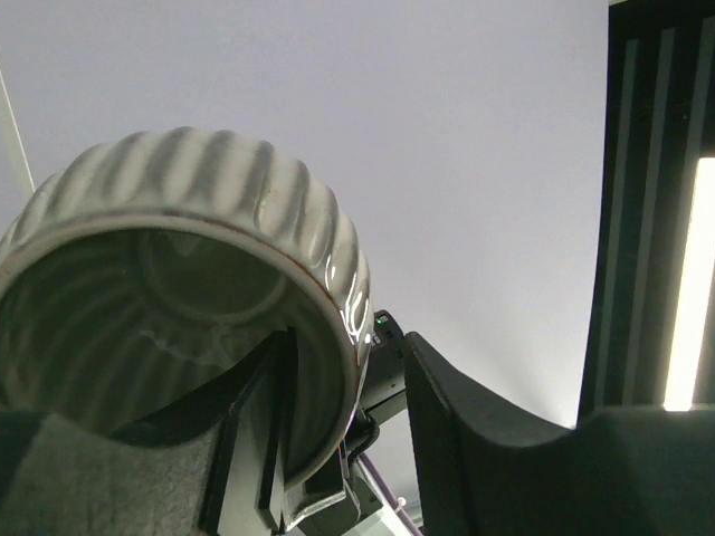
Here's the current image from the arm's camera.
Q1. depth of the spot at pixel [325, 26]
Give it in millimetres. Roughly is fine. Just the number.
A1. 629

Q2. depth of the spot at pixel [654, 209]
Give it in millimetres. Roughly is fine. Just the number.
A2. 2008

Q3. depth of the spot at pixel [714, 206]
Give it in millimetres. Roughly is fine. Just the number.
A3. 1780

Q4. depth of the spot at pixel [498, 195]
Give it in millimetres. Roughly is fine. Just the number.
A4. 777

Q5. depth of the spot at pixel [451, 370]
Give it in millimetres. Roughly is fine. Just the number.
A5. 105

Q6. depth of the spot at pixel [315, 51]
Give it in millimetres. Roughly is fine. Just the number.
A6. 633

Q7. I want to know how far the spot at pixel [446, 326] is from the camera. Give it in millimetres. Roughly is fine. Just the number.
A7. 810

